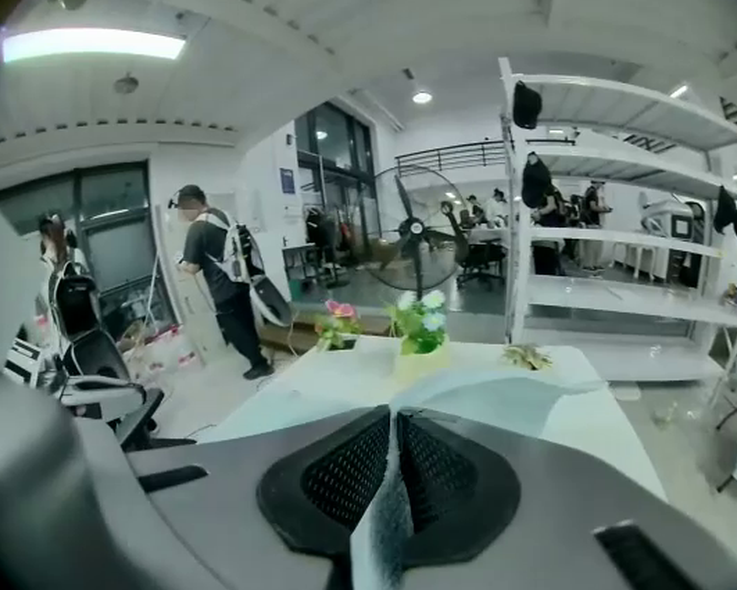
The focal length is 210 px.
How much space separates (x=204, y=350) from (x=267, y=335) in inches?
29.20

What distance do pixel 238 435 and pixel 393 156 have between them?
803.1 centimetres

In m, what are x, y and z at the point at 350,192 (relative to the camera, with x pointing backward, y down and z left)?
(-5.341, -2.730, 0.520)

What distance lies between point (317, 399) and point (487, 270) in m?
2.827

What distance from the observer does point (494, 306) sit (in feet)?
6.357

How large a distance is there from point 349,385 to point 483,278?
2.703m

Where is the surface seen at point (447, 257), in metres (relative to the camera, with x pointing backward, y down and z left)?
(-1.309, -0.252, -0.516)

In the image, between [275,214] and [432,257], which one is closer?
[432,257]

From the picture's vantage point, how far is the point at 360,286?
3.362 metres

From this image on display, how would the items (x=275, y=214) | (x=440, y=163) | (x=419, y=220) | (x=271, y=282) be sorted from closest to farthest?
(x=419, y=220) < (x=271, y=282) < (x=275, y=214) < (x=440, y=163)

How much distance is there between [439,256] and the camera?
1.320 m

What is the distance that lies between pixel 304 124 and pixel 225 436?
5.362 m

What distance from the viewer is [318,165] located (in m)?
4.251

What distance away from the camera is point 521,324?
0.998 metres

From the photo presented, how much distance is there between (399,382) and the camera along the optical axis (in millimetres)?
395

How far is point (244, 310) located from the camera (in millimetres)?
1603

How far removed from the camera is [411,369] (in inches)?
14.19

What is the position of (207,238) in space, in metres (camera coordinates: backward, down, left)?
(-1.276, -0.396, 1.115)

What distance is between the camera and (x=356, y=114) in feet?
16.334

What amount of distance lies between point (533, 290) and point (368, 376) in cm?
116.8

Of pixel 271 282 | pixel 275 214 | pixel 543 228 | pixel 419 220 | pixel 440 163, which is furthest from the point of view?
pixel 440 163

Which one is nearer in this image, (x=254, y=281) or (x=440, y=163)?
(x=254, y=281)

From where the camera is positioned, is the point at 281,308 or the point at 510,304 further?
the point at 281,308
